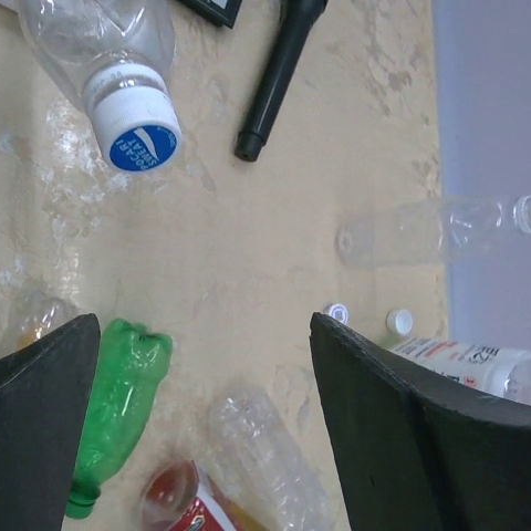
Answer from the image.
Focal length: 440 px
Input: To push the bottle cap near x=134, y=121 away from the black microphone near x=277, y=77, which side of the bottle cap near x=134, y=121 does my hand go on, left or right, from the camera's view?
Output: Right
Input: Which direction, right or left, is a sideways-moving arm going if it passes over the black microphone near x=277, y=77 before the bottle cap near x=134, y=121?
Output: Left
